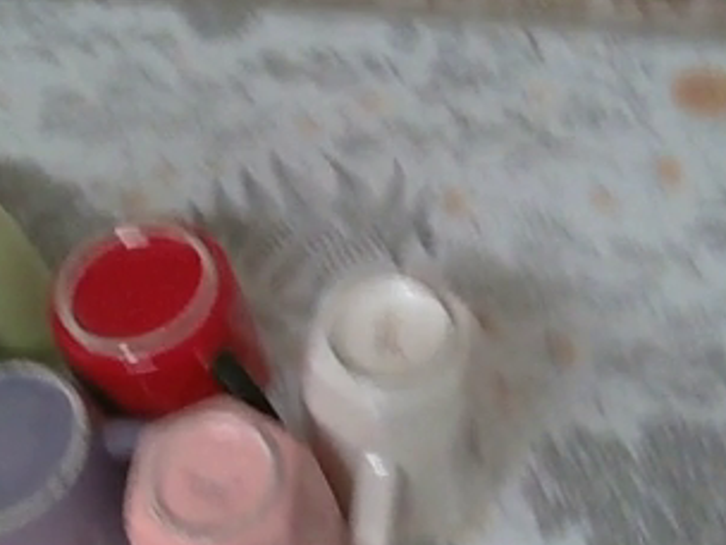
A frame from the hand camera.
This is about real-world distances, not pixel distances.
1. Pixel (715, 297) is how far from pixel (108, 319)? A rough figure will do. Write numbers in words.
Two hundred ninety-four millimetres
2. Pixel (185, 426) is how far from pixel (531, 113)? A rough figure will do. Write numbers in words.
Three hundred twenty-one millimetres
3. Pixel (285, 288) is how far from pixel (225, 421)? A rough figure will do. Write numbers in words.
One hundred eighty millimetres
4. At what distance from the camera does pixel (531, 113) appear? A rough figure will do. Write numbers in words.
Five hundred sixty-one millimetres
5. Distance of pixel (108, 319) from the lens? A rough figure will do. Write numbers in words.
Three hundred eighty-seven millimetres
